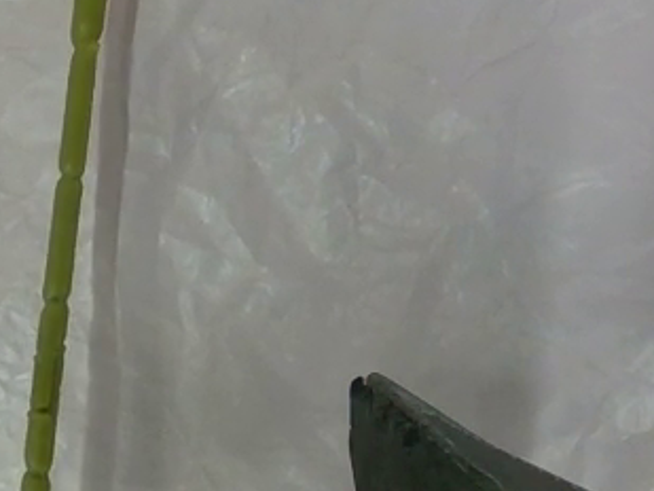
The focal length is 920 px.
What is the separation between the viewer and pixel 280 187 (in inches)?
7.58

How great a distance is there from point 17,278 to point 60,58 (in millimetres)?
50

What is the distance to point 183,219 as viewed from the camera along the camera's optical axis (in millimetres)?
193

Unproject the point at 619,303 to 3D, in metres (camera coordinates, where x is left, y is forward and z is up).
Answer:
(-0.053, 0.183, -0.011)

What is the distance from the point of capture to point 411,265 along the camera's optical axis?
18.9cm

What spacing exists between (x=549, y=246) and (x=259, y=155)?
5.9cm

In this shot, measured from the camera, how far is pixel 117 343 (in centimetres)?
19.0

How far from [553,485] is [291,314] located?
0.094 meters

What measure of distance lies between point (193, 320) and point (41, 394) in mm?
37

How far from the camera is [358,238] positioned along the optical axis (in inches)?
7.49

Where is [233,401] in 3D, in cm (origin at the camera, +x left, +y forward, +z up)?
(2.0, 18.9, -3.2)

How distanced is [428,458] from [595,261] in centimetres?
8.6

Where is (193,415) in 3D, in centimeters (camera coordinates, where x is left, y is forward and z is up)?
(2.8, 18.9, -3.6)

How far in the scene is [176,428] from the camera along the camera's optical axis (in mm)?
188

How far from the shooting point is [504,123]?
0.626ft

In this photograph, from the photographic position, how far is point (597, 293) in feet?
0.604

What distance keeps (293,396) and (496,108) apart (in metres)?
0.070

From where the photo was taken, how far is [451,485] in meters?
0.102
